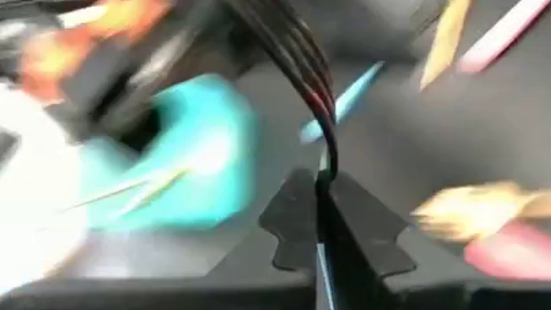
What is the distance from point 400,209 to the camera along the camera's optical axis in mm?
324

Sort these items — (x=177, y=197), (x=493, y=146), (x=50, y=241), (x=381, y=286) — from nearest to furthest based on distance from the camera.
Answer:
(x=381, y=286) → (x=493, y=146) → (x=177, y=197) → (x=50, y=241)

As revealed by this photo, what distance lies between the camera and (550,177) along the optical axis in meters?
0.28

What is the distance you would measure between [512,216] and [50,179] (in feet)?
1.87

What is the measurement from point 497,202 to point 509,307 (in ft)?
0.92

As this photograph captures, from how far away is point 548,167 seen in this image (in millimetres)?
276

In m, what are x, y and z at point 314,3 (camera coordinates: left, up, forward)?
(-0.014, 0.056, 0.158)

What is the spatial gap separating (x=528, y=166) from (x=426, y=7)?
15.4 cm

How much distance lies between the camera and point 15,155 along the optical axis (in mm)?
701

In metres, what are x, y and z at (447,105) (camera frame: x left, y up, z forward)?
(-0.128, 0.037, 0.324)

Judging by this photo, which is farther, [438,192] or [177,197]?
[177,197]

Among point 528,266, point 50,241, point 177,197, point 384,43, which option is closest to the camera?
point 384,43

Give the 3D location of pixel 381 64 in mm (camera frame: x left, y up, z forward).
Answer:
(-41, 35, 165)

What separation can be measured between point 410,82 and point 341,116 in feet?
0.21

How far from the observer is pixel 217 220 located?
417 millimetres

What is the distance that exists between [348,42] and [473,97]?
0.20 metres

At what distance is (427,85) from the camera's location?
13.27 inches

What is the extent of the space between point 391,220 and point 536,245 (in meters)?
0.24

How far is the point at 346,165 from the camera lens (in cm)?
35.8

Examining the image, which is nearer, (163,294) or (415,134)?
(163,294)

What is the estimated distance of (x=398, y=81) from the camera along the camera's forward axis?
353mm

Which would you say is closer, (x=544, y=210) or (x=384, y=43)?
(x=384, y=43)

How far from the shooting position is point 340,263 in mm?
91
